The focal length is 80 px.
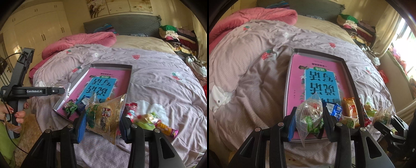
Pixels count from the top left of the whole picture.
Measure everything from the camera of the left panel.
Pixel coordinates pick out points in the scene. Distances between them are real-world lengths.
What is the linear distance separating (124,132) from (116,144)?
0.04 metres

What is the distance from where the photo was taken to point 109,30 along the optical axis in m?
1.58

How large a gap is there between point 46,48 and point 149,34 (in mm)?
2031

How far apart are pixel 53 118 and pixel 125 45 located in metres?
0.90

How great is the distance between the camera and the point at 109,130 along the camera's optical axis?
9.7cm

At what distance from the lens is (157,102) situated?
20.2cm

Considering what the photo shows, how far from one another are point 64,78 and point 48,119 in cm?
26.7

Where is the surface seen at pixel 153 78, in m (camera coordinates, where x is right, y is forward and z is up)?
(0.214, 0.280, 0.048)

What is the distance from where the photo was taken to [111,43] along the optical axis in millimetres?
821

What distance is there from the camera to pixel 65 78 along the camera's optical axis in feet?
1.39

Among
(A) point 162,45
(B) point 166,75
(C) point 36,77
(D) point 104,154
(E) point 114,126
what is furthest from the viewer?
(A) point 162,45

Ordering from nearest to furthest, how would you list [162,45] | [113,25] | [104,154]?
1. [104,154]
2. [162,45]
3. [113,25]

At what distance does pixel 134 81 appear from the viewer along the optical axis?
30.4 centimetres

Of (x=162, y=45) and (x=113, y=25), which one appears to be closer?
(x=162, y=45)

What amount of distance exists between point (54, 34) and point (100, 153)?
9.604 ft

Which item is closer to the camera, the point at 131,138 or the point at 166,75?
the point at 131,138

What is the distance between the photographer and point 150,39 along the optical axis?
0.92 metres

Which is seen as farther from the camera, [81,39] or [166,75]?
[81,39]

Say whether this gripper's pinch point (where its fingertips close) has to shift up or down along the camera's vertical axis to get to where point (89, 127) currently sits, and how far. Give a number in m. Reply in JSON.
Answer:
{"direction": "down", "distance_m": 0.019}

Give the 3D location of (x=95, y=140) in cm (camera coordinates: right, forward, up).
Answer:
(-1.8, 17.7, -12.9)

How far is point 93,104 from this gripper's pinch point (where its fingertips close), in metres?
0.03

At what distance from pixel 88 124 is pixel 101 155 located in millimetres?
121

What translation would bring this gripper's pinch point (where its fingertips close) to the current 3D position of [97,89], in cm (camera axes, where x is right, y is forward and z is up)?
(-2.0, 17.4, 4.0)

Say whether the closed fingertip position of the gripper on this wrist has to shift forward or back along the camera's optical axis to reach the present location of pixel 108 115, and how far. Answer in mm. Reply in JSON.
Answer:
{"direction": "back", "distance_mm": 31}

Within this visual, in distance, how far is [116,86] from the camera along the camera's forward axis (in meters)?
0.29

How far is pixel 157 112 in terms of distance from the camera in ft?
0.61

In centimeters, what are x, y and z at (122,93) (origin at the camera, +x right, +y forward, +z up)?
(6.8, 26.6, -1.0)
